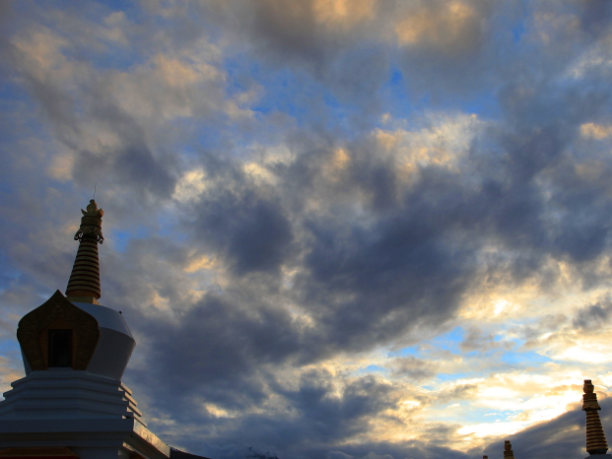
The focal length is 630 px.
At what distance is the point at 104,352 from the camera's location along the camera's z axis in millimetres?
47268

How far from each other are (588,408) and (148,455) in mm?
39494

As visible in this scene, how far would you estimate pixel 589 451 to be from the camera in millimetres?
16657

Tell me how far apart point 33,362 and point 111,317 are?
6.14 m

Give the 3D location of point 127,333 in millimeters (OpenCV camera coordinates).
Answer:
(-13600, 8114, 49366)

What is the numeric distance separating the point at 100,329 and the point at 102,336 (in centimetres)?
59

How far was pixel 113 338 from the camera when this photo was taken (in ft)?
157

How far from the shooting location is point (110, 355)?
47.7 meters

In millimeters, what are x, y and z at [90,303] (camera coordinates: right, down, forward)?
(-16595, 5910, 50244)

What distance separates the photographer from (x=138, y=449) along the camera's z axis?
46.3 metres

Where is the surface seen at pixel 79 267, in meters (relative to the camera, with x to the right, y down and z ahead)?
(-18.04, 3.21, 52.37)

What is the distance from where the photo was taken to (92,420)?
41641 mm

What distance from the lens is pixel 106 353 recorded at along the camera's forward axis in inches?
1865

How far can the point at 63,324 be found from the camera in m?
46.9

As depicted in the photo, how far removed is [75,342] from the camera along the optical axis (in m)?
46.5

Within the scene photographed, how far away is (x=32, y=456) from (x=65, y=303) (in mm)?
11435
